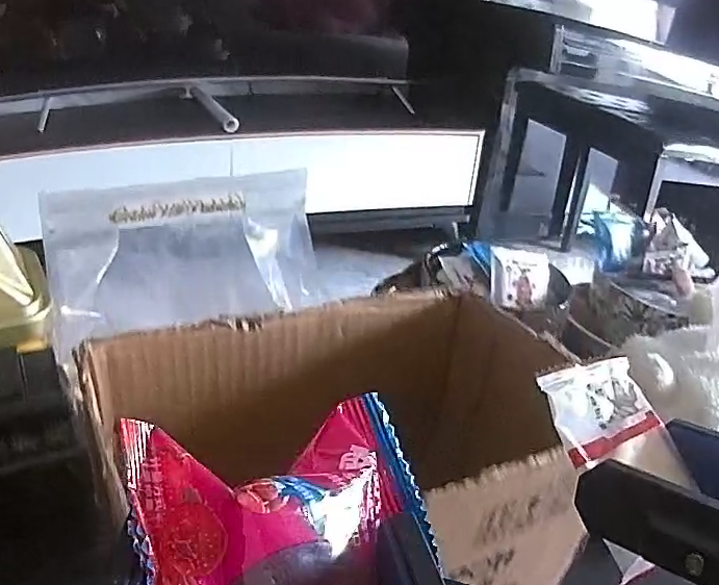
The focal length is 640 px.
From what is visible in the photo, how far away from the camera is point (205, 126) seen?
139.2 centimetres

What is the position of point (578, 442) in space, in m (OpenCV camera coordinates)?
(0.057, 0.037, 0.154)

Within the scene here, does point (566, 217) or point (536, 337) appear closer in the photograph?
point (536, 337)

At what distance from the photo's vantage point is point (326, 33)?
5.420ft

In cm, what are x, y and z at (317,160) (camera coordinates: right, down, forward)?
(-9.3, -30.9, 148.1)

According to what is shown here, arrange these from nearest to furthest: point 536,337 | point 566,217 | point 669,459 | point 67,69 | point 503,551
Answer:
point 669,459 → point 503,551 → point 536,337 → point 67,69 → point 566,217

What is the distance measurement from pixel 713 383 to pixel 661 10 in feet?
6.506

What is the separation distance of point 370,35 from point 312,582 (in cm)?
178.7

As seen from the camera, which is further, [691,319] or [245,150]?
[245,150]

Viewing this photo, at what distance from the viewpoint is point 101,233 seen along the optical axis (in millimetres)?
434

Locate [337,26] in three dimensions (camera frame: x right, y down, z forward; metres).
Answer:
(-0.042, -0.732, 1.655)

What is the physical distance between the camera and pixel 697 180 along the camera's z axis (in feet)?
5.837

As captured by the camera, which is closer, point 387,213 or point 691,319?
point 691,319

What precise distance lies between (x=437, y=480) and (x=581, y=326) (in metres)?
0.317

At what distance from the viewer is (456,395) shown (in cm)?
41.3

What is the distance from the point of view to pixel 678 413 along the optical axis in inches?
17.76

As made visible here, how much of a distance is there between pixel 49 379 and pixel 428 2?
5.502 feet

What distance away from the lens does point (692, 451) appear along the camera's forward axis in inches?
6.28

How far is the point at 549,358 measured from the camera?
341 mm

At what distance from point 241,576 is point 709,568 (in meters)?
0.092

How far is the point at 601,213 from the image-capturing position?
26.26 inches

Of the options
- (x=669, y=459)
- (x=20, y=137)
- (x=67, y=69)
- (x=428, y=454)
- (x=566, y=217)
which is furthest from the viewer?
(x=566, y=217)

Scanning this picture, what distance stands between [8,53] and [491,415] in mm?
1455
